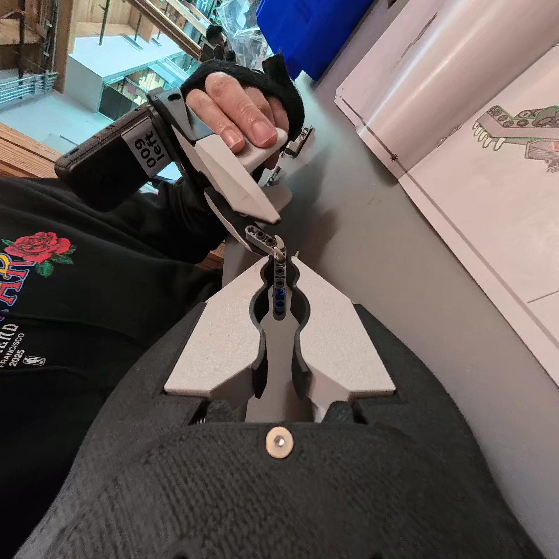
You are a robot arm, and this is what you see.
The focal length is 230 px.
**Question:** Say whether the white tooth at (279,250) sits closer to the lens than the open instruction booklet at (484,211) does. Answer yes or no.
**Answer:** No.

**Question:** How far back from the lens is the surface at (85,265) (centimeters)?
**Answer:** It's about 26.4 cm away.

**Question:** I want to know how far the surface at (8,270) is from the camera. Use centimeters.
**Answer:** Depth: 22.9 cm.

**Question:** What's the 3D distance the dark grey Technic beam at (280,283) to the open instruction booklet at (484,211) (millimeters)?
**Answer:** I get 101 mm.

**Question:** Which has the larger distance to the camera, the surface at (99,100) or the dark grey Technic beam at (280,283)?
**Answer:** The surface at (99,100), it's more distant.

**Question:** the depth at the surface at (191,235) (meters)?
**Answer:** Looks like 0.376 m.

